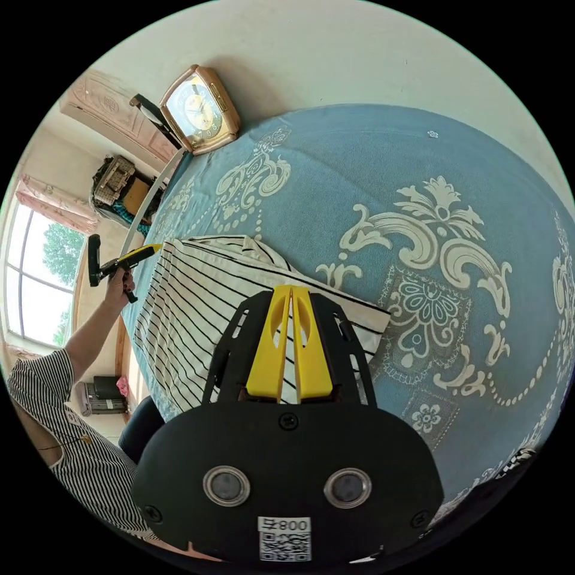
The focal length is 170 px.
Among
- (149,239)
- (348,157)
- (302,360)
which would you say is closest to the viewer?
(302,360)

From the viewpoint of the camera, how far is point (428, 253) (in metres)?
0.147

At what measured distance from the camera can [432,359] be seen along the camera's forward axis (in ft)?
0.413

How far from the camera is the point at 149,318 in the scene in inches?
15.04

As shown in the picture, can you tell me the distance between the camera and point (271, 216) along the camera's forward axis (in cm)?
26.0

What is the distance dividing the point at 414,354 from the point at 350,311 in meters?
0.084

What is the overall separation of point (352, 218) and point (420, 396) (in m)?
0.224

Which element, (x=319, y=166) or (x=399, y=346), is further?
(x=319, y=166)

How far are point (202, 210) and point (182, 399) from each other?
1.459 ft

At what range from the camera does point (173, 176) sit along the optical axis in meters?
0.564

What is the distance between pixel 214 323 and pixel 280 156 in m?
0.354

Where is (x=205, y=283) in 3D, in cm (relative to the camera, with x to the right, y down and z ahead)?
(-15.3, -1.6, 28.2)

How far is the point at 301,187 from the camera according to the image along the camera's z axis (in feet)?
0.800

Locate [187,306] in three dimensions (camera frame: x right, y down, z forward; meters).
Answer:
(-0.202, 0.029, 0.295)

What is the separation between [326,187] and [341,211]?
0.180 feet

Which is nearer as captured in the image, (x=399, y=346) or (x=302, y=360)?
(x=302, y=360)

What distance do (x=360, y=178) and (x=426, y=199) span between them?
99 mm

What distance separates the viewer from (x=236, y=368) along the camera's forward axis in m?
0.065

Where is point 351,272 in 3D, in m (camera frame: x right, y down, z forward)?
(0.071, -0.022, 0.185)

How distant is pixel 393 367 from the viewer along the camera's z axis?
5.62 inches

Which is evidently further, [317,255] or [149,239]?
[149,239]

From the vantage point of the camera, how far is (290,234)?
0.234 metres

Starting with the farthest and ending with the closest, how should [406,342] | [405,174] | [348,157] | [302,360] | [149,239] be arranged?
[149,239] > [348,157] > [405,174] > [406,342] > [302,360]
